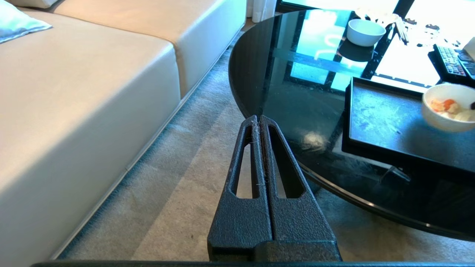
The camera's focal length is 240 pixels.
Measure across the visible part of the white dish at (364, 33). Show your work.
Physical size ≈ 10.8 cm
Edges: (347, 29), (380, 37)
Size in the image = √((380 − 347)² + (37 − 29)²) = 34 px
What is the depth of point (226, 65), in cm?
149.1
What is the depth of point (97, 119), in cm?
57.7
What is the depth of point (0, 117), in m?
0.516
